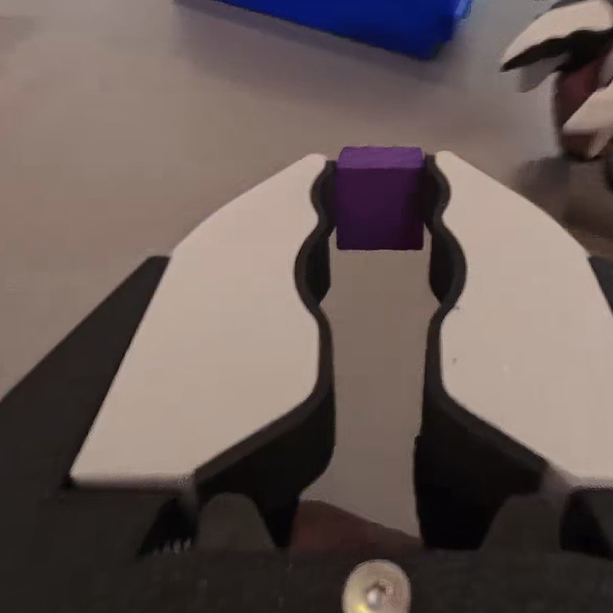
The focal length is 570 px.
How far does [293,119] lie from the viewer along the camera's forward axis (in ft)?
1.387

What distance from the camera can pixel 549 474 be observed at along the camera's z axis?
2.52 inches

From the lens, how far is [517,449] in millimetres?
66

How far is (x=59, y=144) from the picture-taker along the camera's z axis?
389 millimetres

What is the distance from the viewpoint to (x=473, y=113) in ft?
1.455

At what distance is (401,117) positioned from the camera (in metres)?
0.434

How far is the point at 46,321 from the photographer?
312 millimetres
